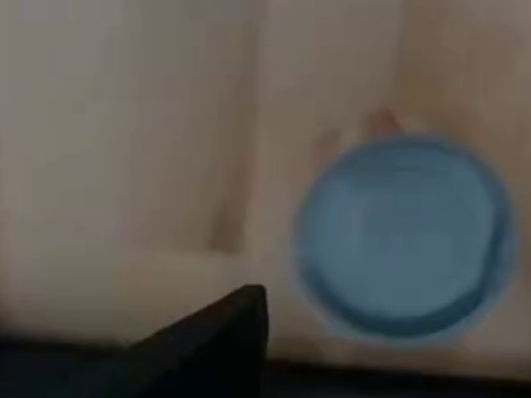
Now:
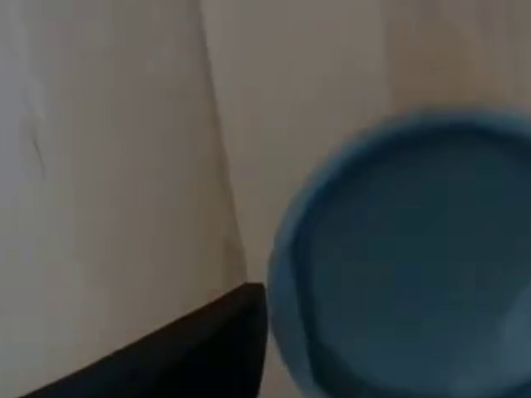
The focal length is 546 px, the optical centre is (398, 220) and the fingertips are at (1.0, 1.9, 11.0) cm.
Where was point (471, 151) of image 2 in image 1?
[433, 156]
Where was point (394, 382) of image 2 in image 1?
[352, 288]
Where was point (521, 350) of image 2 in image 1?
[432, 293]
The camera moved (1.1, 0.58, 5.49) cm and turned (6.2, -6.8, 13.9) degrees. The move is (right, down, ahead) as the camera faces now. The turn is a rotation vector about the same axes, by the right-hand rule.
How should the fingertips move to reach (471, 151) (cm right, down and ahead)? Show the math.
Match in image 1: (433, 156)
Lens distortion: small
Corrected for the turn = (433, 156) rotated by (-6.2, 6.8, -13.9) degrees = (488, 200)
Disparity in y = 200 − 151 = 49 px
Pixels from centre = 200 − 220 = -20 px
Depth = (focal length × move down − pixels from centre × move ahead) ÷ disparity = (546 × 0.58 − (-20) × 5.49) ÷ 49 = (316.68 − (-109.8)) ÷ 49 = 426.48 ÷ 49 = 8.7 cm
Right of the camera = (x − centre x) × depth ÷ focal length = (471 − 398) × 8.7 ÷ 546 = 1.2 cm
Down from the camera = (y − centre y) × depth ÷ focal length = (151 − 220) × 8.7 ÷ 546 = -1.1 cm
From the fingertips = (right, down, depth) − fingertips = (1.2, -1.1, 8.7) − (1.0, 1.9, 11.0) = (0.2, -3.0, -2.3) cm
If I closed now, would that point be between the fingertips? no
